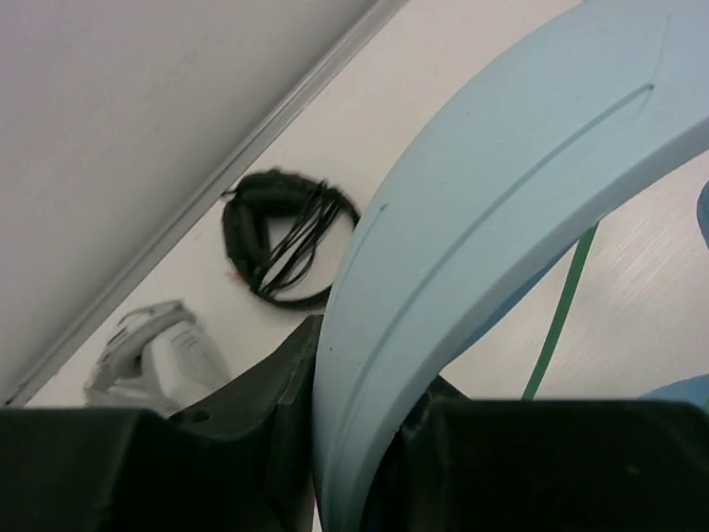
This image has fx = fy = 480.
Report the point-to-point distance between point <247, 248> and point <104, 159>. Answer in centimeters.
About 23.2 cm.

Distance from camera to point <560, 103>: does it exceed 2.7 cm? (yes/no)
yes

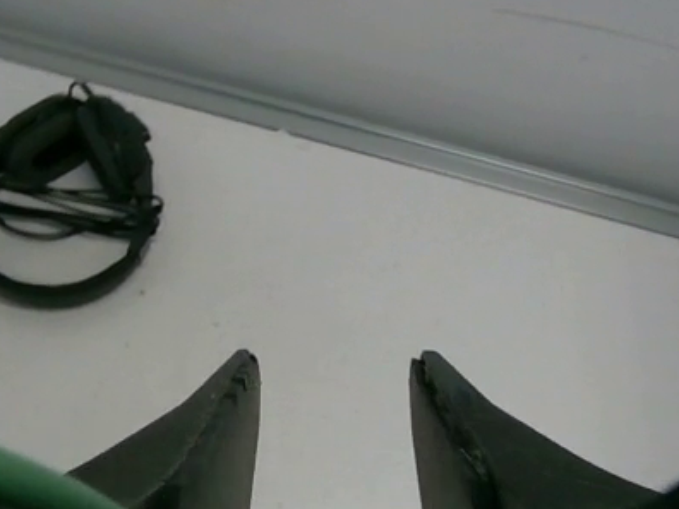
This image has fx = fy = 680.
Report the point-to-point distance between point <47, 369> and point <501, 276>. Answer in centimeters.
About 39.1 cm.

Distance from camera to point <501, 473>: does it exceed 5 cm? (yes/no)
yes

